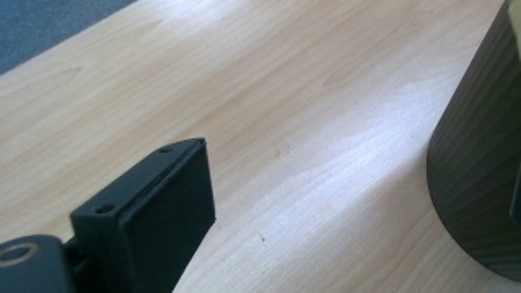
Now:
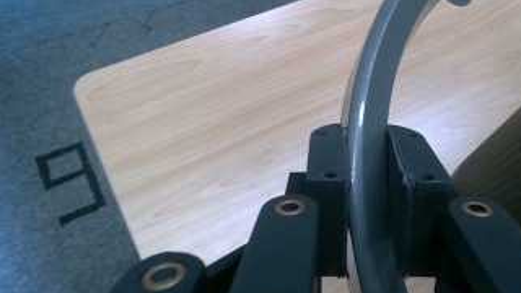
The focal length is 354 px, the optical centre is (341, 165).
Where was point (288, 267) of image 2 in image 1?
on the gripper
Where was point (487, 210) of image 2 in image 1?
on the gripper
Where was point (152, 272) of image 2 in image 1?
on the gripper
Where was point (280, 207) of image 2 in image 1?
on the gripper
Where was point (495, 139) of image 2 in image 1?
[469, 76]
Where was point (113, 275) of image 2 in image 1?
out of view
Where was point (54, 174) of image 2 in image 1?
hidden
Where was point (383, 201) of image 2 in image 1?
moved
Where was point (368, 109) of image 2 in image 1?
moved
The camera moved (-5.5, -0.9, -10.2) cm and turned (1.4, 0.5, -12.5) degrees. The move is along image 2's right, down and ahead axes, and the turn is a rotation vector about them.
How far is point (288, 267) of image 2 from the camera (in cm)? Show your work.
Same point in image 1: it moves with the camera, so can't triangulate
Depth ≈ 6.0 cm
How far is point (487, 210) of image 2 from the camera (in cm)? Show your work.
Same point in image 1: it moves with the camera, so can't triangulate
Depth ≈ 7.6 cm
